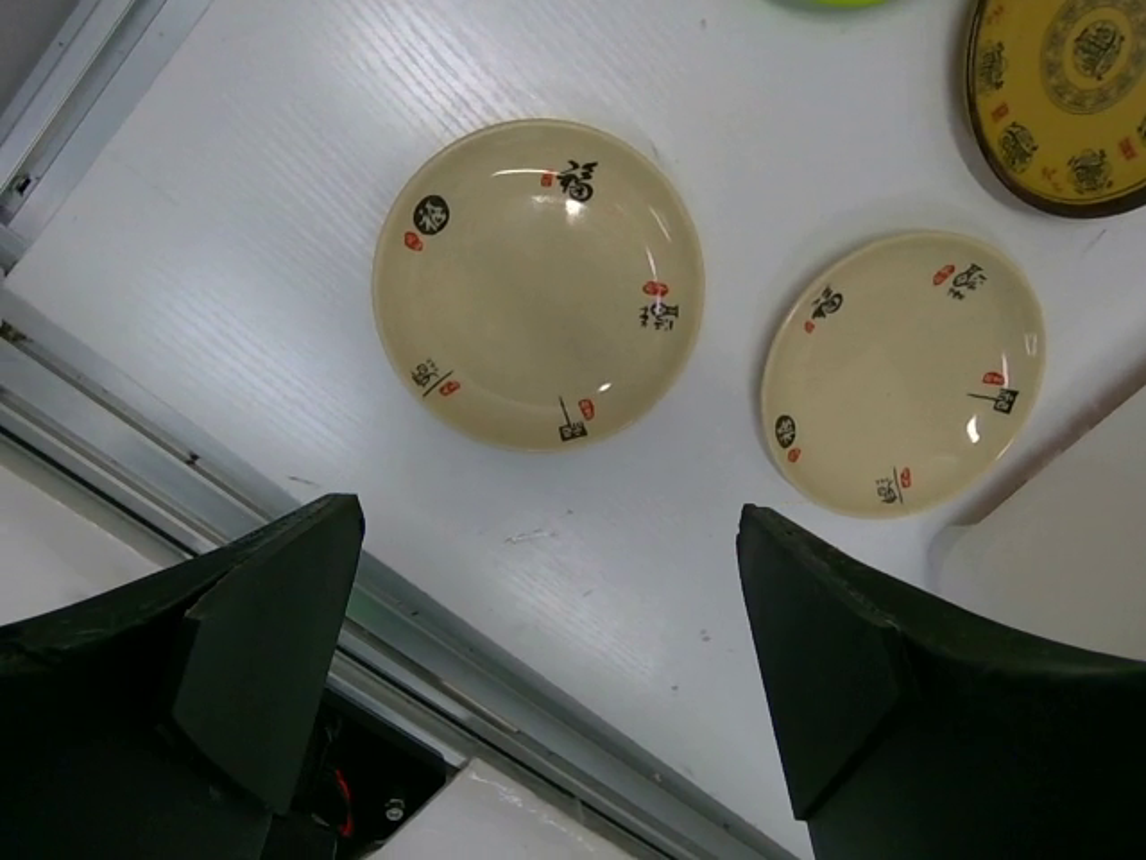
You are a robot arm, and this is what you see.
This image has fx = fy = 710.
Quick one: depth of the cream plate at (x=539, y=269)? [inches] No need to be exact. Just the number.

13

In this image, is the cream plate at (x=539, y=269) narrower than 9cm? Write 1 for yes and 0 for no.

0

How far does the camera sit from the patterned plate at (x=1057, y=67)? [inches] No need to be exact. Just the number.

13

